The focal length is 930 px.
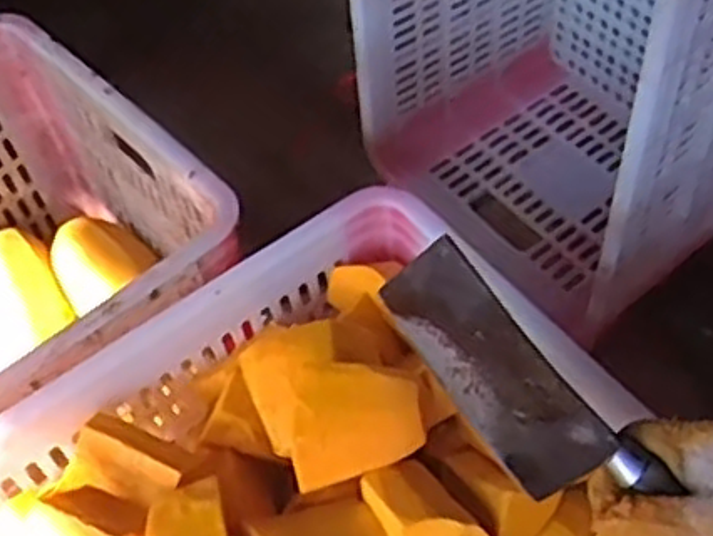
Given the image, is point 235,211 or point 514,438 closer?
point 514,438

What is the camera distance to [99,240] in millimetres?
915

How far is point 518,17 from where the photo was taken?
41.13 inches

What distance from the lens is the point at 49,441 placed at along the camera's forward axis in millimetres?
635

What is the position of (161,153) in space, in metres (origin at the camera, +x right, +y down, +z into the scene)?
(-0.149, -0.090, 0.731)

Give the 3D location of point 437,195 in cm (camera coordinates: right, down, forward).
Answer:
(9.0, -8.1, 102.1)

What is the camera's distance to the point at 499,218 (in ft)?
3.312

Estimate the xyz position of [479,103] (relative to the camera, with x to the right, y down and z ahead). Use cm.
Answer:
(14.5, -19.4, 107.7)

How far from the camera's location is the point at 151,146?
73.9 centimetres

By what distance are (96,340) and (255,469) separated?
0.136 m

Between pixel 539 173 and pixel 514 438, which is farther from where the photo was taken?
pixel 539 173

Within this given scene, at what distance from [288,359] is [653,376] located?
0.419m

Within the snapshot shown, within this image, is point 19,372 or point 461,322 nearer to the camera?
point 461,322

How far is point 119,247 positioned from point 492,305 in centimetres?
49.9

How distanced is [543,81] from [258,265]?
566mm

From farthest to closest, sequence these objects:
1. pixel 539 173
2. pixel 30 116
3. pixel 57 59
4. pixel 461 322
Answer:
pixel 539 173 → pixel 30 116 → pixel 57 59 → pixel 461 322

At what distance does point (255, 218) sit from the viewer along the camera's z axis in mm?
1093

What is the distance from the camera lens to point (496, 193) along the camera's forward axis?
1024 mm

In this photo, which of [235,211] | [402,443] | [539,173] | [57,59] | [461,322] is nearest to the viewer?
[461,322]

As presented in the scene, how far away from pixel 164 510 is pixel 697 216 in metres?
0.547

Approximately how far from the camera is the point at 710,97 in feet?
2.331

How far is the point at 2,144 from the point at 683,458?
70.1cm

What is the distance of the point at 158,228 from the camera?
0.870 metres
